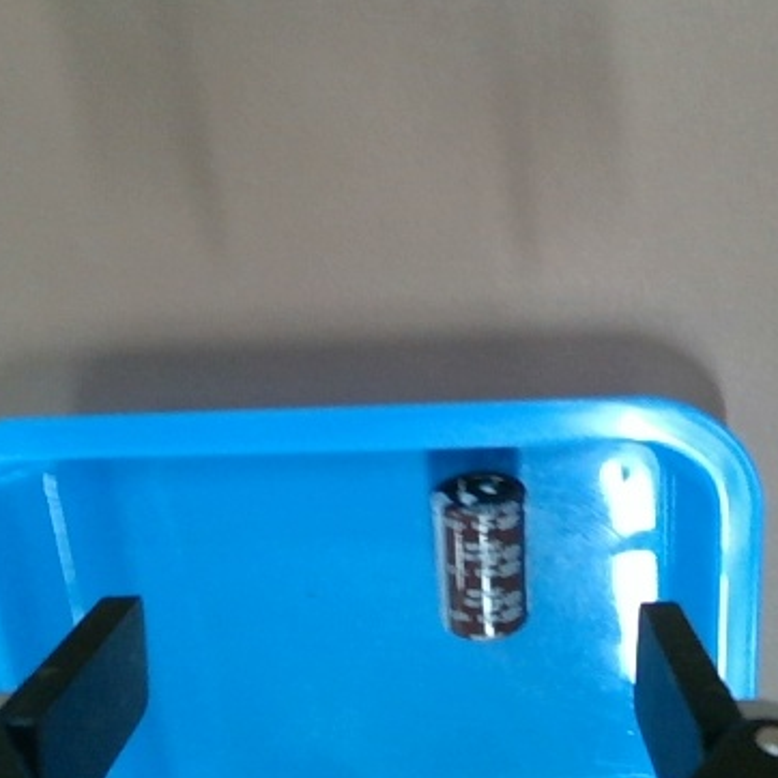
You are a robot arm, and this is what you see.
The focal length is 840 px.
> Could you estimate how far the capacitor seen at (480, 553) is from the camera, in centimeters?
25.5
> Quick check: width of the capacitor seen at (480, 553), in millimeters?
28
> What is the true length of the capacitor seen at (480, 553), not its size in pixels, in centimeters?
5.2
